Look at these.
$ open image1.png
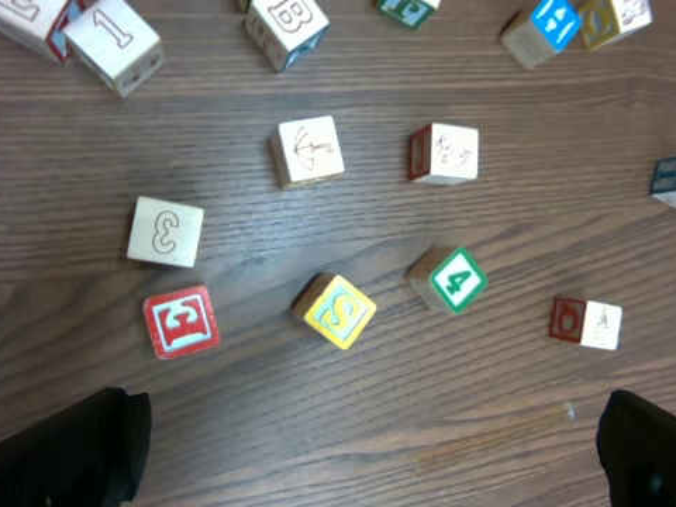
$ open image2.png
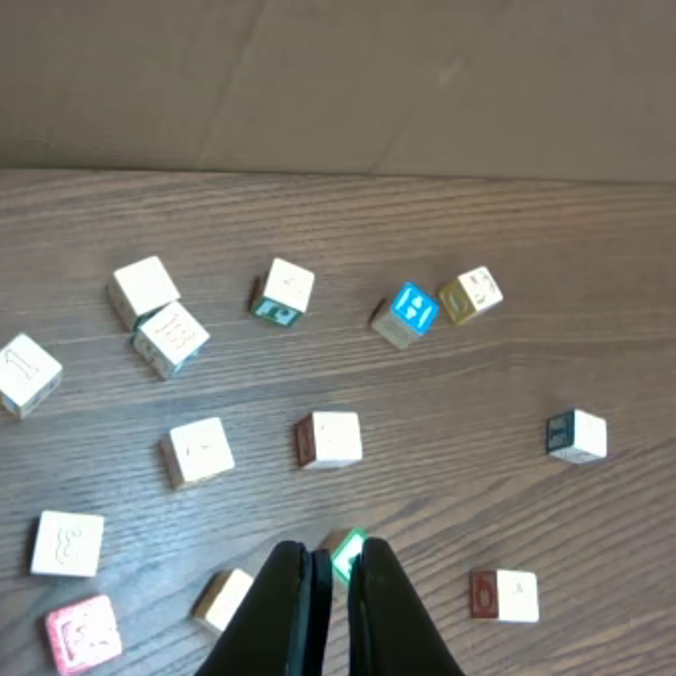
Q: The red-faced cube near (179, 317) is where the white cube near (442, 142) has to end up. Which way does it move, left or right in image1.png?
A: Left
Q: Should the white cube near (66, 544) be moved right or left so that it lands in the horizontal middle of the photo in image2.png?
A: Right
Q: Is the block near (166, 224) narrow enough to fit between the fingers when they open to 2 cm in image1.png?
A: No
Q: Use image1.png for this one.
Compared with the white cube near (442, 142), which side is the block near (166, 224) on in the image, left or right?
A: Left
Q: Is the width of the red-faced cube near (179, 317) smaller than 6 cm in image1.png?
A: Yes
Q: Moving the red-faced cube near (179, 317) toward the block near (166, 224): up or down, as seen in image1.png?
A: Up
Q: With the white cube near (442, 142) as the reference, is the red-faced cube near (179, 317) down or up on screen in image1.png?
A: Down
